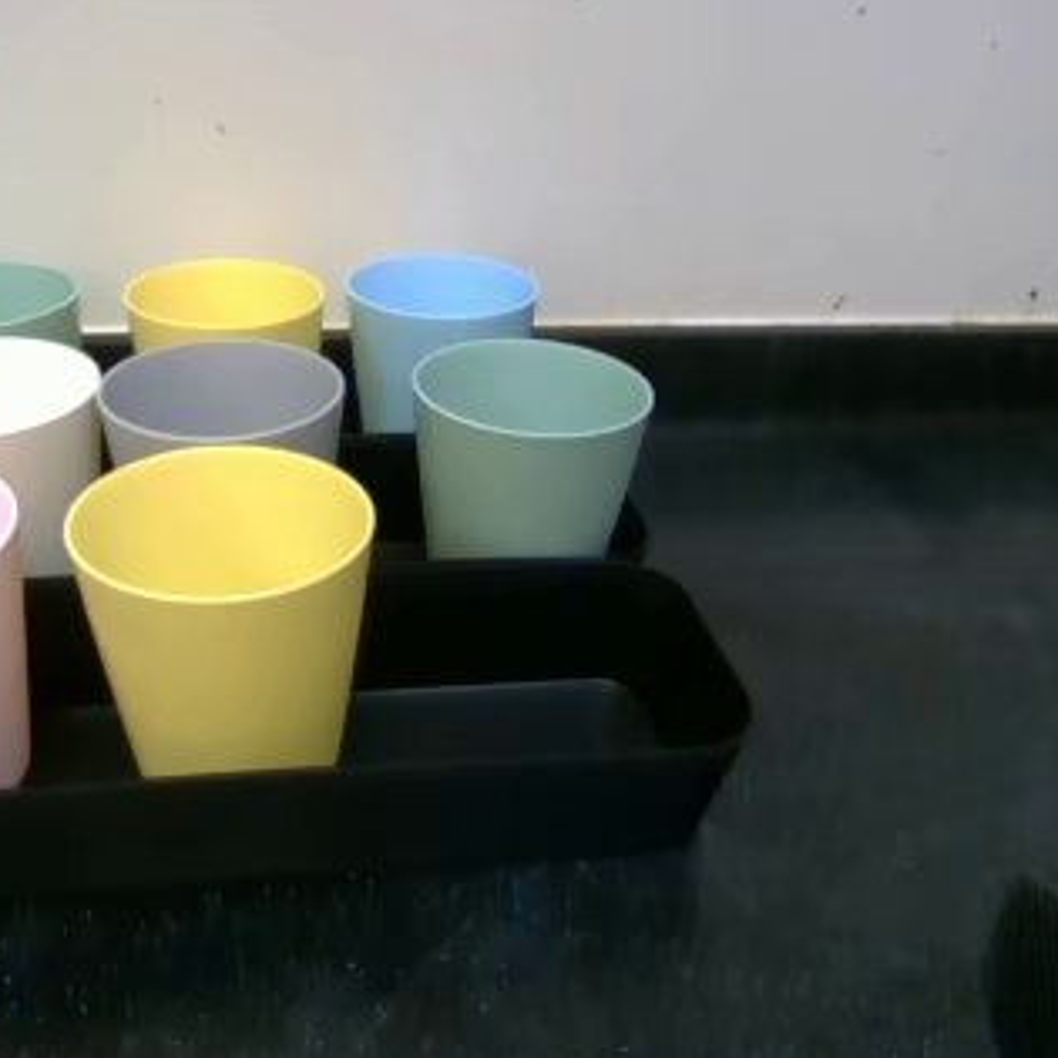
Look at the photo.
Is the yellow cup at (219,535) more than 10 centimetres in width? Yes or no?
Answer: No.
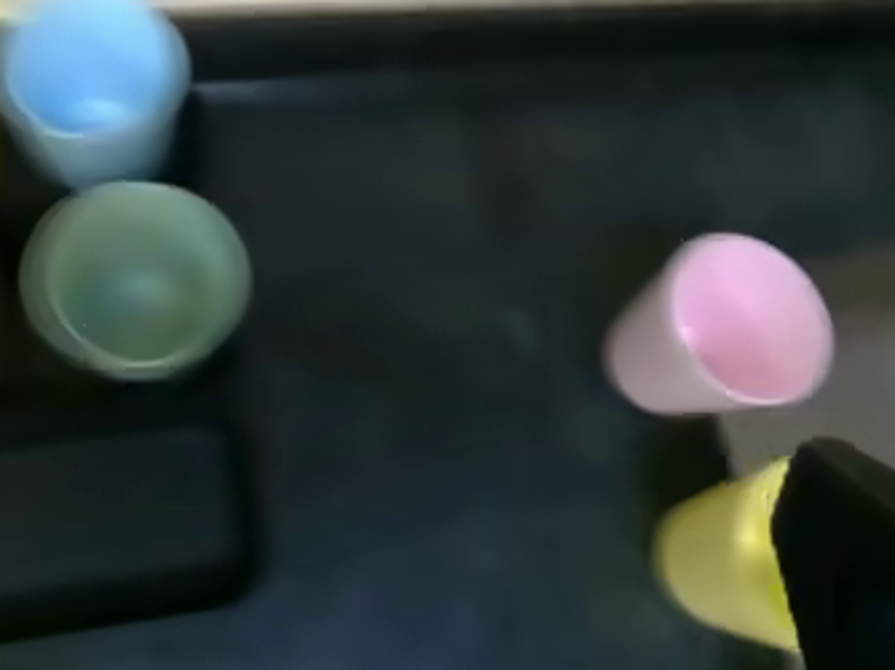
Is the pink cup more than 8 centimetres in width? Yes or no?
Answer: Yes.
